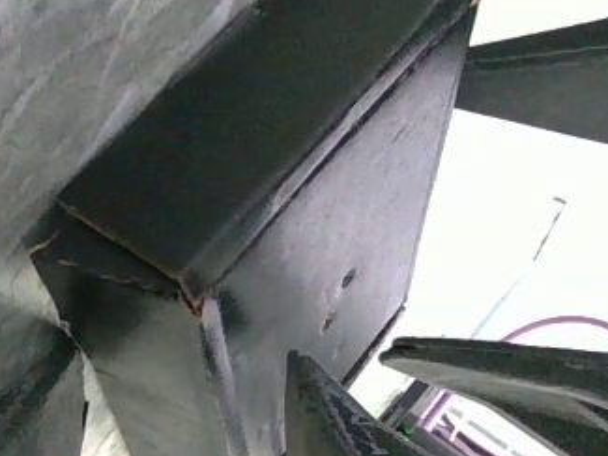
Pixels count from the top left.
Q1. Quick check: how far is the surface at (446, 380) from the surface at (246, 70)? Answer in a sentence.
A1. The distance from the surface at (446, 380) to the surface at (246, 70) is 8.3 cm.

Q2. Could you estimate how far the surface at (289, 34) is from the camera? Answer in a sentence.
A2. In this image, the depth of the surface at (289, 34) is roughly 13.4 cm.

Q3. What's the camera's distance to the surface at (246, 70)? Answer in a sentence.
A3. The range from the camera to the surface at (246, 70) is 13.0 cm.

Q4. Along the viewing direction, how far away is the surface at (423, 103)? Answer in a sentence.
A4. Relative to the camera, the surface at (423, 103) sits at a depth of 15.6 cm.

